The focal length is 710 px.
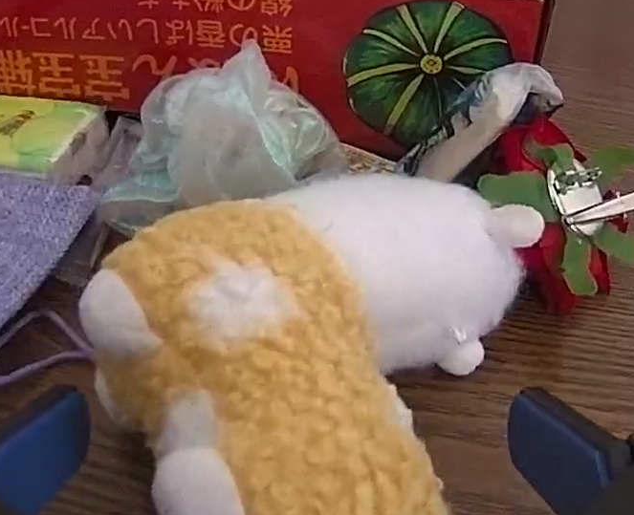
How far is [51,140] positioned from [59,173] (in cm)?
1.4

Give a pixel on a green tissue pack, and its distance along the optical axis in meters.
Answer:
(14,131), 0.257 meters

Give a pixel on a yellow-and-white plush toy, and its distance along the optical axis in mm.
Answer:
[292, 360], 139 mm

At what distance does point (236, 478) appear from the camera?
0.12 metres

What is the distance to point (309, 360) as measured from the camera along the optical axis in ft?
0.46

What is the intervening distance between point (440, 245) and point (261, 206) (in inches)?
1.75

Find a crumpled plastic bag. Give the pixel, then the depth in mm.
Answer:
(225,131), 204 mm

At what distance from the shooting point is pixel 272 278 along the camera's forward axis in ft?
0.49

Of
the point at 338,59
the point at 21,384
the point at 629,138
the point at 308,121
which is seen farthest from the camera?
the point at 629,138

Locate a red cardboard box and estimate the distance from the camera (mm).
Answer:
(72, 35), 258 mm

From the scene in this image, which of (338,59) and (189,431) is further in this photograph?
(338,59)

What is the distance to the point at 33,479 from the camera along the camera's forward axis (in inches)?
4.25

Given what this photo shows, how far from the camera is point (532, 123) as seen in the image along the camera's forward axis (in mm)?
215

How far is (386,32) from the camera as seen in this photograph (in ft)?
0.78

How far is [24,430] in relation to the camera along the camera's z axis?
107 mm

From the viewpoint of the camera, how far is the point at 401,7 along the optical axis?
0.23 m

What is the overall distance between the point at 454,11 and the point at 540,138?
0.05 metres

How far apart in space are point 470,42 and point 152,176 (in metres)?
0.12

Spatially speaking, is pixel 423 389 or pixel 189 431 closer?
pixel 189 431

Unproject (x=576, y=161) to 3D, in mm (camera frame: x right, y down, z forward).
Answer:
(83, -30, 215)

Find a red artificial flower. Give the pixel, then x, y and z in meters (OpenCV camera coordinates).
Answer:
(564, 246), at (0.074, -0.003, 0.204)

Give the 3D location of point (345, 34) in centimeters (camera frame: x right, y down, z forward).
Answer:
(1.0, -7.8, 24.0)
